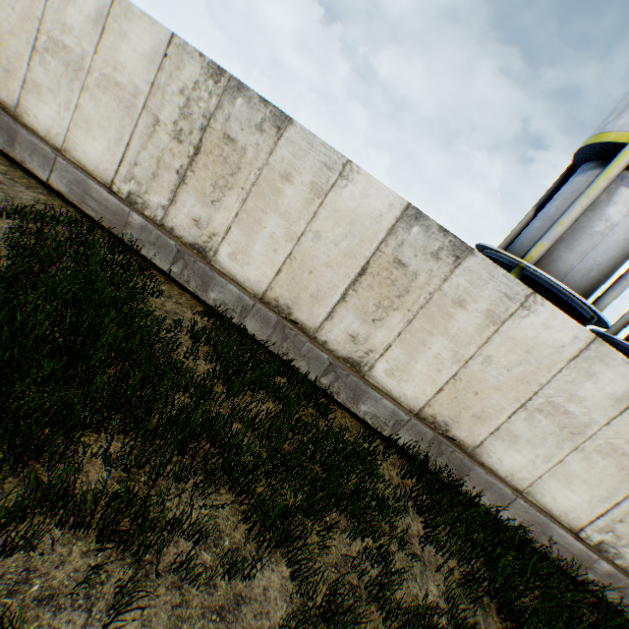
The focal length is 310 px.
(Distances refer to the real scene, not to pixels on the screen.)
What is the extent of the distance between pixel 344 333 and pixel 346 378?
892 millimetres

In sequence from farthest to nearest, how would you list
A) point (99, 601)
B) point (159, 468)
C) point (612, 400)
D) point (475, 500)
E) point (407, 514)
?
point (475, 500), point (612, 400), point (407, 514), point (159, 468), point (99, 601)

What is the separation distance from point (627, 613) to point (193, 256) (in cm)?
1073

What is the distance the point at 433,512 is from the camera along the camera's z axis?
4879 millimetres

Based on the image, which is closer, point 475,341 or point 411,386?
point 475,341

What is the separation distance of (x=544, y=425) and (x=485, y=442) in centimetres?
103

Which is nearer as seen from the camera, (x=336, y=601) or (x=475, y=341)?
(x=336, y=601)

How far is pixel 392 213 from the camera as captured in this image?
525cm

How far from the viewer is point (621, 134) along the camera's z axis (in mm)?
9609

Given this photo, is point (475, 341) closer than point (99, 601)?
No

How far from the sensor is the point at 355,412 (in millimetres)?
6152

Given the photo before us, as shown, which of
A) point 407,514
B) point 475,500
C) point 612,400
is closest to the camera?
point 407,514

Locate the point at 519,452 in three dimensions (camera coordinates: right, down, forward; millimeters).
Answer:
(3729, 2513, 5723)

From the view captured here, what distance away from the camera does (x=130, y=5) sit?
5344mm

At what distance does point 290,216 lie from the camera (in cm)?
560

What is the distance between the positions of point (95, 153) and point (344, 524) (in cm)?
767

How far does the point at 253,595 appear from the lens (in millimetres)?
2775

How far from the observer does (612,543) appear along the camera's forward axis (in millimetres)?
5758

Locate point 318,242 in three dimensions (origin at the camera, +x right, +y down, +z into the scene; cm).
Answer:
(8, -129, 560)

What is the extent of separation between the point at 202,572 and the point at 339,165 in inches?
215

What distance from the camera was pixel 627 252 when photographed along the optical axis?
10094mm

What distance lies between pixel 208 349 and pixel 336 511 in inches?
123

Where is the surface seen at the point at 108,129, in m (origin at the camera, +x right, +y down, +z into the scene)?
(-3.87, -3.48, 5.91)
